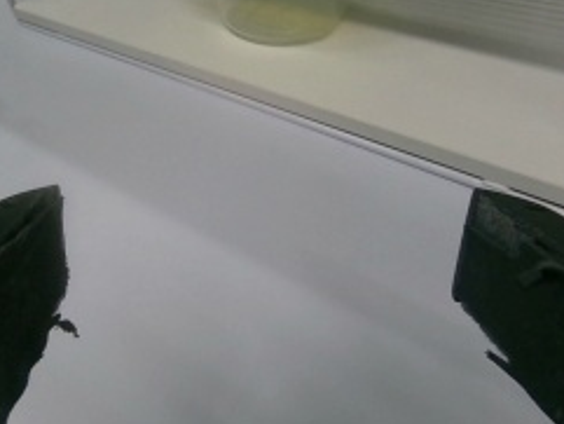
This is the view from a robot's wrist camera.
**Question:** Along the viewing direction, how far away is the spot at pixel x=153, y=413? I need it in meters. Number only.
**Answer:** 0.170

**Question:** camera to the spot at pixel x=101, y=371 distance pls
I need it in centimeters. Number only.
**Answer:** 17.9

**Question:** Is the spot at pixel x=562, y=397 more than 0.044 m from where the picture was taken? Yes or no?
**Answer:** yes

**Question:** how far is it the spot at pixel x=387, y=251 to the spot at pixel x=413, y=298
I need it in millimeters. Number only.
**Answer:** 23

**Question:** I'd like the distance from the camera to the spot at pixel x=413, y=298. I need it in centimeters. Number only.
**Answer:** 19.8

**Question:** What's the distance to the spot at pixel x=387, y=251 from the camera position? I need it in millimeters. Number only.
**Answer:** 213

